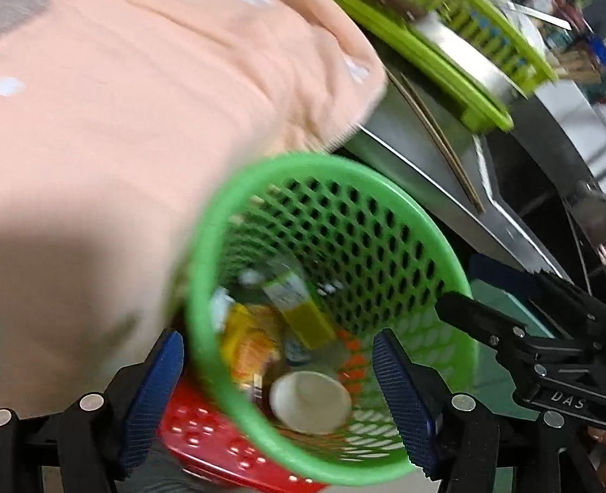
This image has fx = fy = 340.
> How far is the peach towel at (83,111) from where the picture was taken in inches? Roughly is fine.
6 in
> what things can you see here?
green basket, bottle, white cup, wrappers, peach cloth, metal counter, lime green rack, red perforated item
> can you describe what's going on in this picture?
a gripper with two dark blue-padded fingers is over a green perforated basket with some trash-like items inside. a peach-coloured cloth covers the left side, and there's a shiny metal counter with a lime green rack at the upper right. something red sits underneath the basket.
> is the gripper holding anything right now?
no, its fingers are open with nothing gripped between them.
